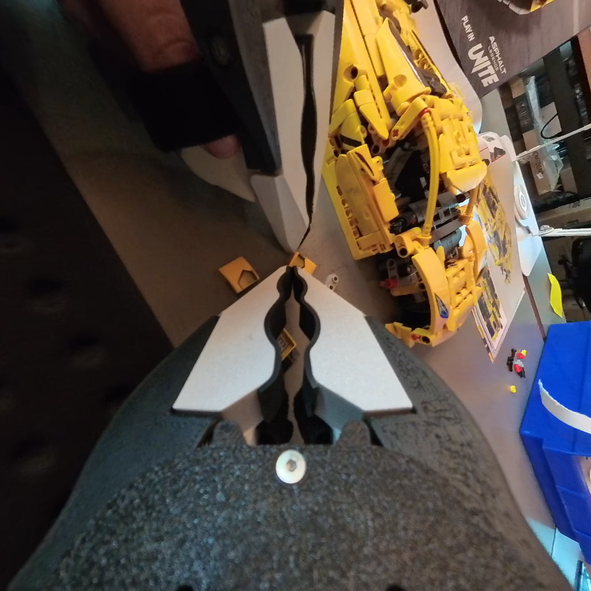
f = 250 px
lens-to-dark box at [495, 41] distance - 32.9 cm.
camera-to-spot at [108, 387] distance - 8.8 cm.
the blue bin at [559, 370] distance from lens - 36.8 cm.
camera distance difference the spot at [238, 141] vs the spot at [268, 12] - 2.7 cm.
